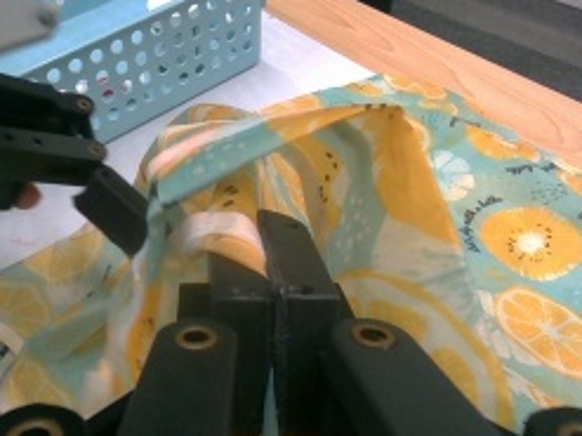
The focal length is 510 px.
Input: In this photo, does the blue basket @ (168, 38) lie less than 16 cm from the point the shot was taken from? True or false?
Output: false
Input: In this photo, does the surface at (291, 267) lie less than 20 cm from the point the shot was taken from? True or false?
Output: true
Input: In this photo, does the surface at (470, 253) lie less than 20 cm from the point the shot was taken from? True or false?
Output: false
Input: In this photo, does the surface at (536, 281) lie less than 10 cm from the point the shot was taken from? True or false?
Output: false
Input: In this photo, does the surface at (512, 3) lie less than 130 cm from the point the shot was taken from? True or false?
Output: false
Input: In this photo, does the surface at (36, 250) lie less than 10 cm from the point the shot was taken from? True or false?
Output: false
